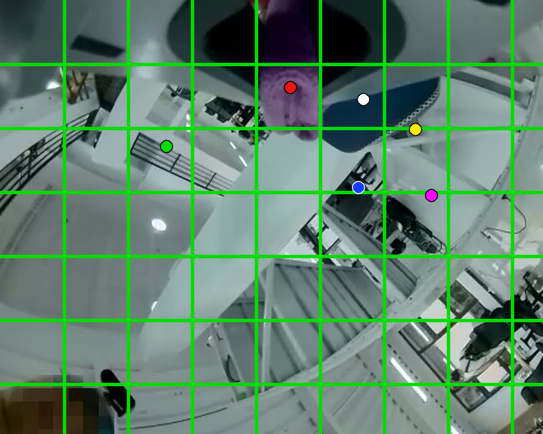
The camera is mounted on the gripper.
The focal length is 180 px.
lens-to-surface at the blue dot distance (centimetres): 135.8
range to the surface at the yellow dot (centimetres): 84.9
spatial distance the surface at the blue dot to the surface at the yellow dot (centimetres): 62.4
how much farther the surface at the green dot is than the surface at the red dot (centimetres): 471.6
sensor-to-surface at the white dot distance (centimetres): 32.1
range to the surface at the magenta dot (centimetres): 64.1
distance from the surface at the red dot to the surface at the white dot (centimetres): 36.6
